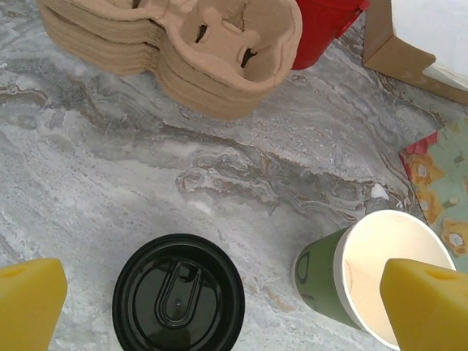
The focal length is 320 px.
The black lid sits 154 millimetres from the gripper's fingertips.
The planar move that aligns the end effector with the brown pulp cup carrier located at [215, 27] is 7 millimetres to the left and 54 millimetres up.
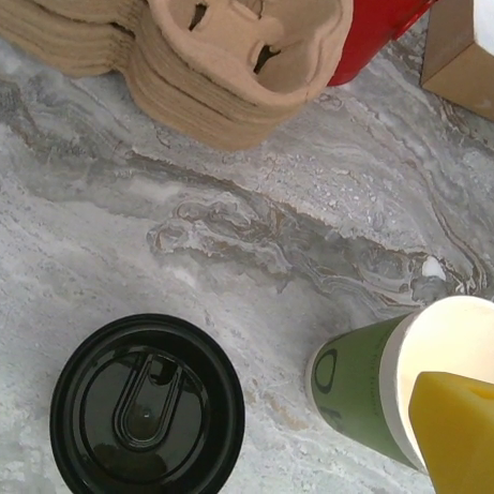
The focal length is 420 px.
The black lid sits 125 millimetres from the gripper's fingertips.
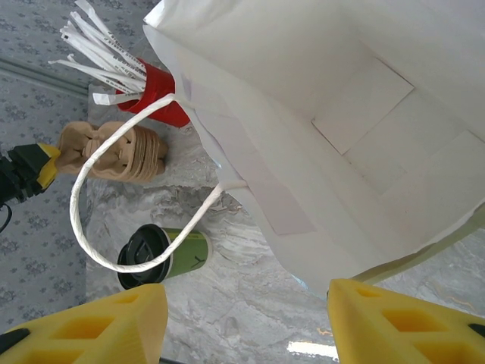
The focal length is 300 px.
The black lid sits 350 millimetres from the gripper's fingertips.
